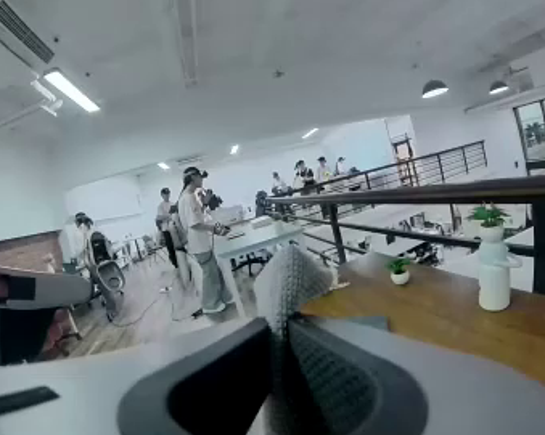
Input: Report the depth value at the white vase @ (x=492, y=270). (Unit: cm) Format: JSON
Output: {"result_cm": 44.7}
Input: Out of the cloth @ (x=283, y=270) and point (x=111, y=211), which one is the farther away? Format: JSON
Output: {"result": "point (x=111, y=211)"}
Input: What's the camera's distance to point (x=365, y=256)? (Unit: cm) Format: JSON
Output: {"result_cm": 112.5}
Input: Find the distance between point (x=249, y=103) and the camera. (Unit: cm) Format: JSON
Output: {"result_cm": 388.6}
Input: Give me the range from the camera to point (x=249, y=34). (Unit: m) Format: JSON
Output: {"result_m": 2.887}
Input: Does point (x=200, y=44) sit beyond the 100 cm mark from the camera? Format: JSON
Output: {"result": true}
